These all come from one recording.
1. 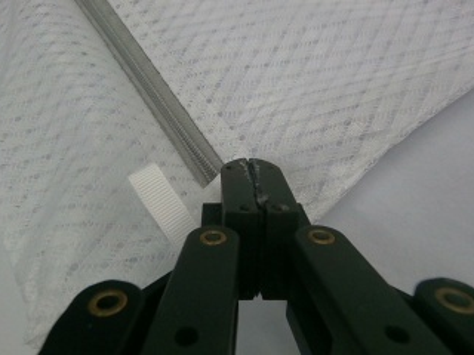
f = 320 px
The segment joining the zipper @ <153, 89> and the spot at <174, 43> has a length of 2.7 cm.
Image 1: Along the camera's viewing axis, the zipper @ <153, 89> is 12.9 cm out.
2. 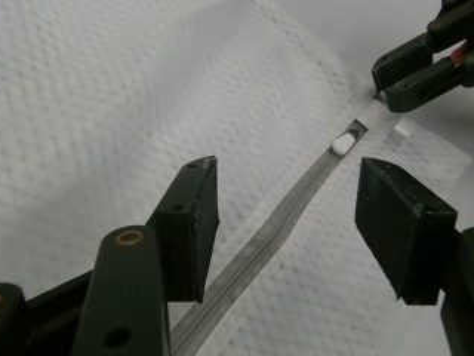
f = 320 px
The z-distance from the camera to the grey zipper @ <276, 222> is 17.2 cm.
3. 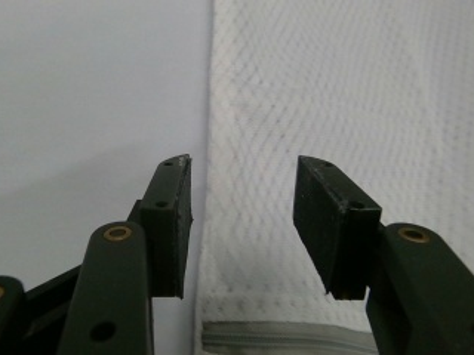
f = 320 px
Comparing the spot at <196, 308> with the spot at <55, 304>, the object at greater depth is the spot at <196, 308>.
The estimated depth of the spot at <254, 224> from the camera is 14.3 cm.
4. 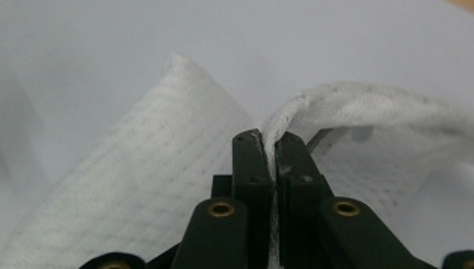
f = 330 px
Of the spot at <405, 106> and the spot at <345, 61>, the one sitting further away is the spot at <345, 61>.
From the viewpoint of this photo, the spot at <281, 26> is 28.4 cm away.
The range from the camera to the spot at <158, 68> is 29.0 cm.
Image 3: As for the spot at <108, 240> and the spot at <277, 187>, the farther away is the spot at <277, 187>.
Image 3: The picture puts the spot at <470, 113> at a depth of 23.1 cm.
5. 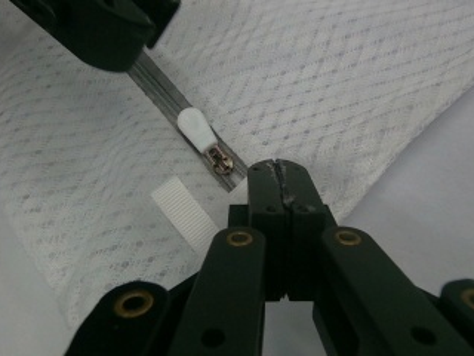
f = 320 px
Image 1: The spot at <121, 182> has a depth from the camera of 10.5 cm.
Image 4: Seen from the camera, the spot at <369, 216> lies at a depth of 6.8 cm.
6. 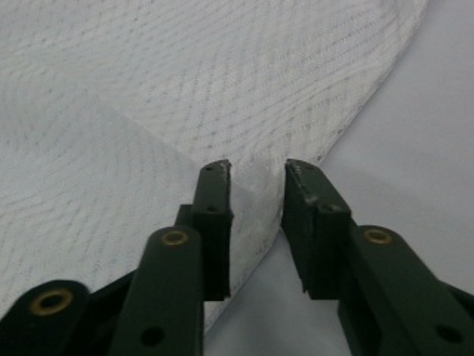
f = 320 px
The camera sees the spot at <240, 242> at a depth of 9.9 cm.
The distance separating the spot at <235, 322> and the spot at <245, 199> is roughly 4.1 cm.
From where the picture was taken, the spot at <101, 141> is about 14.4 cm away.
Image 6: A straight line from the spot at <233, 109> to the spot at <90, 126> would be 6.7 cm long.
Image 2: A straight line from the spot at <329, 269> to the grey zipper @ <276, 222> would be 3.8 cm long.
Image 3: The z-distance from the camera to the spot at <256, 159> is 15.5 cm.
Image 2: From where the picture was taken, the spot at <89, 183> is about 14.9 cm away.
